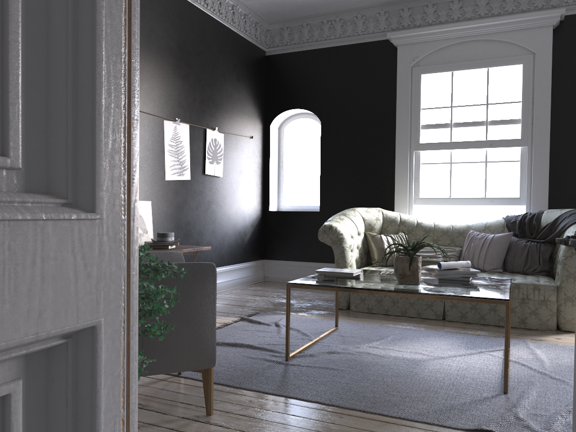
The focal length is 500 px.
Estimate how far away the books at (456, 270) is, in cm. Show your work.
Edges: (435, 271), (480, 271)
Physical span ~ 34.4 cm
Span in pixels = 480 - 435 = 45 px
Distance = focal length * physical span / span in pixels = 500 * 34.4 / 45 = 382.2 cm
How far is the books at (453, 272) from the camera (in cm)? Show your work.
Edges: (428, 272), (480, 271)
Physical span ~ 39.5 cm
Span in pixels = sqrt((480 - 428)**2 + (272 - 271)**2) = 52 px
Distance = focal length * physical span / span in pixels = 500 * 39.5 / 52 = 379.8 cm
